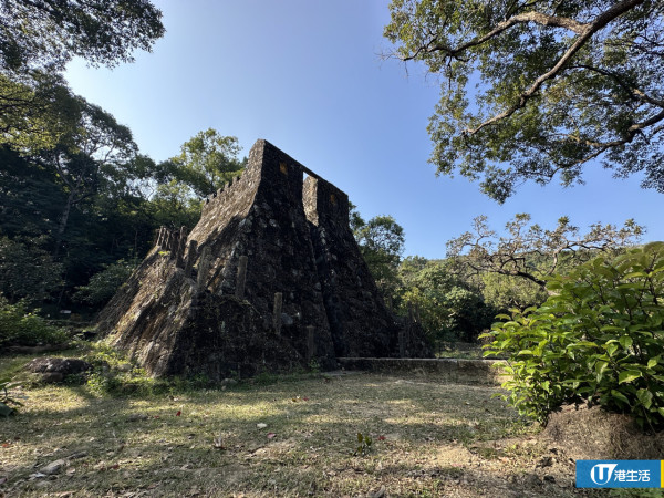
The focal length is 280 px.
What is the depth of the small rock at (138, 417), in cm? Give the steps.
Endpoints: (126, 418), (148, 417)
True size ~ 29.2 cm
Apparent size = sqrt((148 - 126)**2 + (418 - 417)**2) = 22 px
Distance from the camera = focal length * true size / apparent size = 280 * 29.2 / 22 = 371.6 cm
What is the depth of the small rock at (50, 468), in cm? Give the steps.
Endpoints: (41, 473), (64, 459)
True size ~ 21.5 cm
Apparent size = sqrt((64 - 41)**2 + (473 - 459)**2) = 27 px
Distance from the camera = focal length * true size / apparent size = 280 * 21.5 / 27 = 223.0 cm
